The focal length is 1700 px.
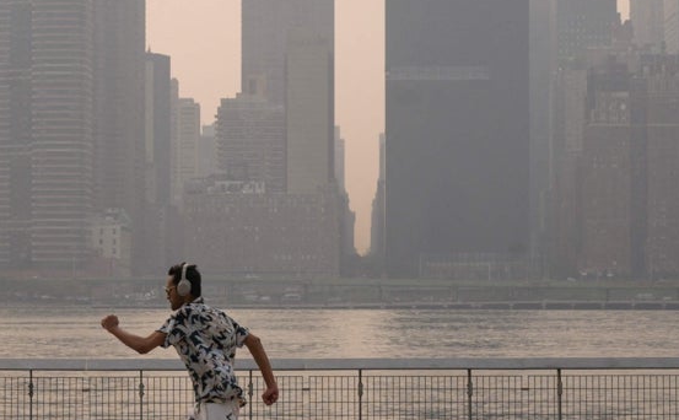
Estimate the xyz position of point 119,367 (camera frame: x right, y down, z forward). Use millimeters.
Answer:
(-1774, 1278, 13699)

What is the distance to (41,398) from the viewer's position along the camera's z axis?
42559mm

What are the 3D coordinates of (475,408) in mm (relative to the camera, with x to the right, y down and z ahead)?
(3241, 4751, 41502)

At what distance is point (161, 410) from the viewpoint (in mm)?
41151

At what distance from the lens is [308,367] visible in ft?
42.9

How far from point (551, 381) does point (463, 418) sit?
60.4 ft

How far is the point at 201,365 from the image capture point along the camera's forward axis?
10312mm

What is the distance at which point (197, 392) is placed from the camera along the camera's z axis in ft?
34.4

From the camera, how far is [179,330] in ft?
33.6

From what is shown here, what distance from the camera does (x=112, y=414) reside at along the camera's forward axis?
38.9 metres

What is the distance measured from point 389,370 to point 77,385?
4155cm

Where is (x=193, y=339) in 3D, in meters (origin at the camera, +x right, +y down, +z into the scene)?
(-0.88, 0.78, 10.26)

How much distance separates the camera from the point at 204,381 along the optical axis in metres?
10.4

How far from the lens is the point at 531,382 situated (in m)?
56.6
